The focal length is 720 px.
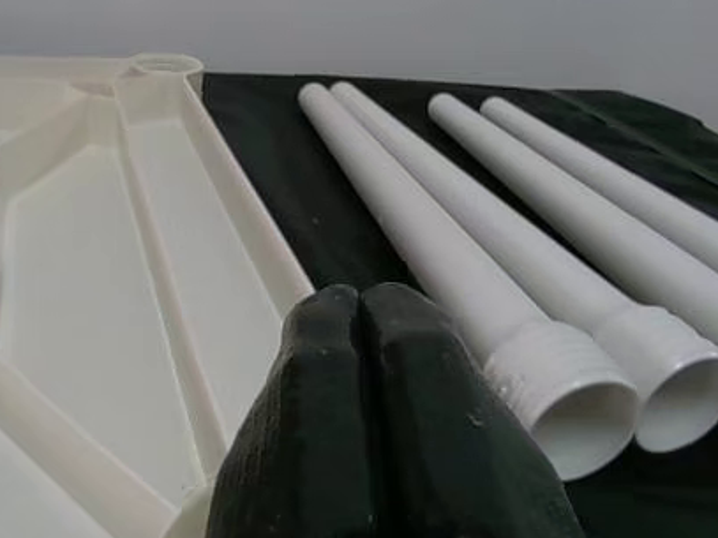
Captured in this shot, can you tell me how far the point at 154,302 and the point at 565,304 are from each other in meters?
0.167

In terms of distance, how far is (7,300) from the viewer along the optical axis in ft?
0.860

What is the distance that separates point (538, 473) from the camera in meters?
0.065

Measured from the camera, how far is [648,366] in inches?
10.68

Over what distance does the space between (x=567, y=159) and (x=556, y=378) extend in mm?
255

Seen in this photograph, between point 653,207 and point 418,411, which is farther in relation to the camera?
point 653,207

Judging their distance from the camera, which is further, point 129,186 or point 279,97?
point 279,97

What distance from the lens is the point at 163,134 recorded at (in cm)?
43.9

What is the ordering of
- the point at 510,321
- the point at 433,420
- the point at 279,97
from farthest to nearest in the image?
1. the point at 279,97
2. the point at 510,321
3. the point at 433,420

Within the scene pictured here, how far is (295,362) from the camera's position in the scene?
2.82 inches

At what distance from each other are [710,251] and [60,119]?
36.1 centimetres

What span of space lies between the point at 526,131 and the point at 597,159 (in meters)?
0.067

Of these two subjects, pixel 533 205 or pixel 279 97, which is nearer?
pixel 533 205

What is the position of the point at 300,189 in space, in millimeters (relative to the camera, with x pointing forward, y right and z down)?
(397, -33, -45)

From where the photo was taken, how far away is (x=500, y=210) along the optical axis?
34.6 centimetres

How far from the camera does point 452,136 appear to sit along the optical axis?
555 mm

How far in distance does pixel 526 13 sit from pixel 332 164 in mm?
388

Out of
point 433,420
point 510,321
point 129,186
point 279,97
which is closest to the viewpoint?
point 433,420

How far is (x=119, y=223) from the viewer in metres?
0.336

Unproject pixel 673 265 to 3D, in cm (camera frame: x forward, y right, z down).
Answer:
(35.8, 15.1, -0.2)

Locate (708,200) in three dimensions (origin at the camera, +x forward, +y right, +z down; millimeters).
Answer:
(555, 261, -52)

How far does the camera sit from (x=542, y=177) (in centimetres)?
43.3

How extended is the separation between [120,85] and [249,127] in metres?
0.098
